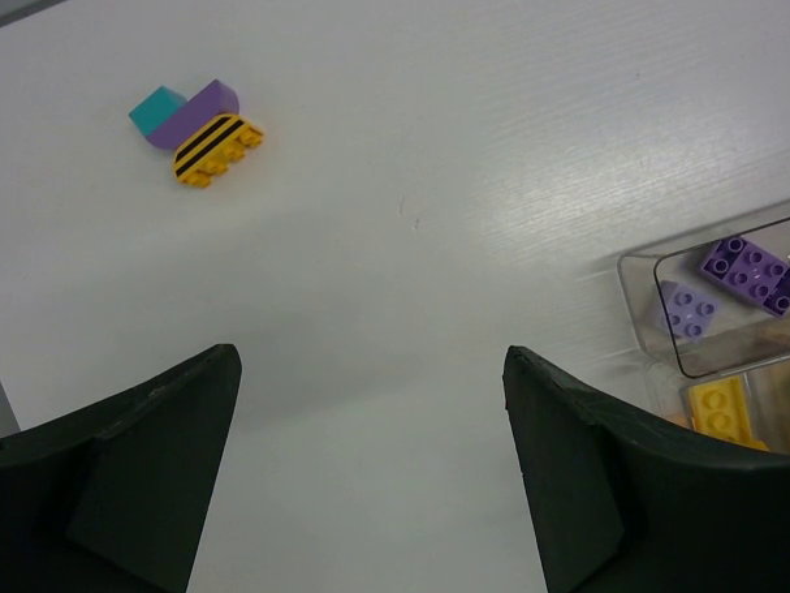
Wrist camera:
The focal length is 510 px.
<question>Reading this photo right to left, which comes first, the lilac brick at pixel (690, 308) or the curved purple brick at pixel (216, 99)?</question>
<answer>the lilac brick</answer>
<question>Is the lilac brick at pixel (690, 308) lost if only the right half of the frame is kept?</question>
<answer>no</answer>
<question>To put the teal brick at pixel (152, 112) at the image centre by turning the camera, should the camera turn right or left?</question>
<answer>left</answer>
